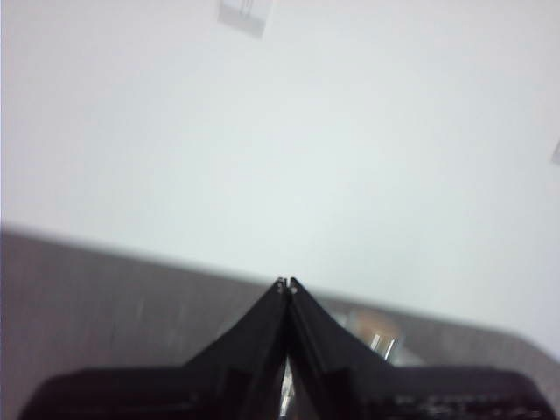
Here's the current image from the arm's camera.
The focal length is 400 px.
farther from camera (pixel (x=388, y=216) vs the lid knob located at (x=376, y=336)) ... pixel (x=388, y=216)
pixel (x=144, y=301) z-depth (millimetres) ... 648
Euclidean distance pixel (x=136, y=248) to pixel (x=531, y=18) (millimetres) ... 940
